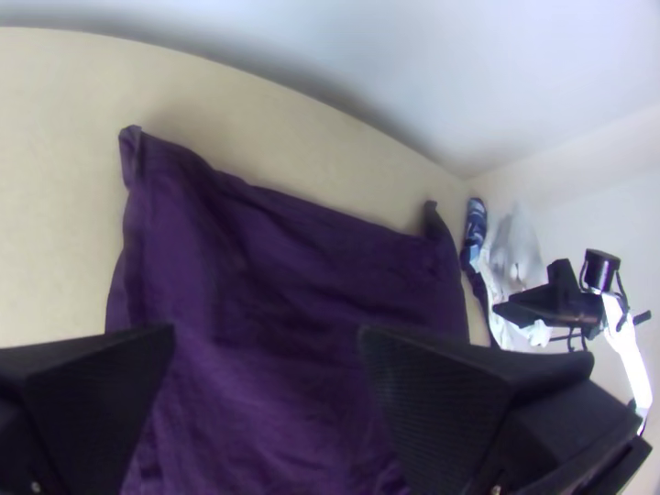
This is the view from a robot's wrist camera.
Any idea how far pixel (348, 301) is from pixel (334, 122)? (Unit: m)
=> Approximately 0.230 m.
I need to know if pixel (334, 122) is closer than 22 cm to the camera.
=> Nope.
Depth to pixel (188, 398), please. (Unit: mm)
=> Approximately 185 mm.
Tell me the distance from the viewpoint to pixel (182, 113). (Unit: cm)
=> Approximately 23.9 cm.
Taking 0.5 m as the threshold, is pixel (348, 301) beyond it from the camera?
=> Nope.
